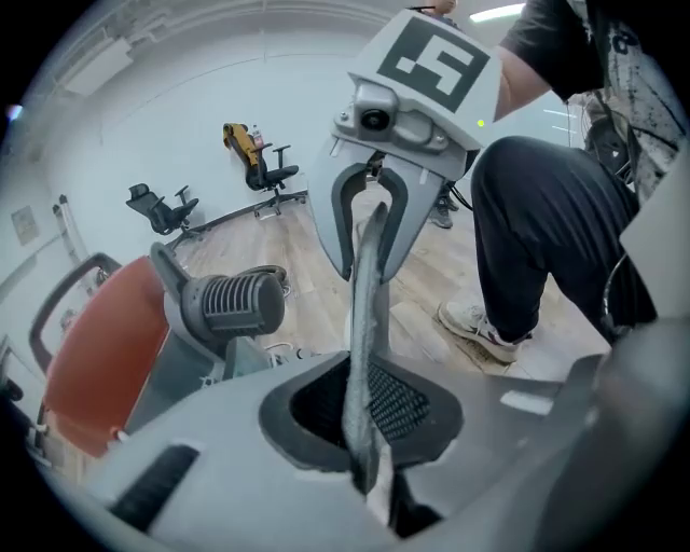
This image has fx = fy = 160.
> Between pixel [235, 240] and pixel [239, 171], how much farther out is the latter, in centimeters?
Looks like 48.3 centimeters.
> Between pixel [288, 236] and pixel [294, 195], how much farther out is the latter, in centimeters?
Looks like 98.5 centimeters.
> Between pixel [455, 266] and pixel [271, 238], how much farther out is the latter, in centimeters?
Looks like 49.4 centimeters.
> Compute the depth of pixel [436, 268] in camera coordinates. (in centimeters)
It's about 68.0 centimeters away.
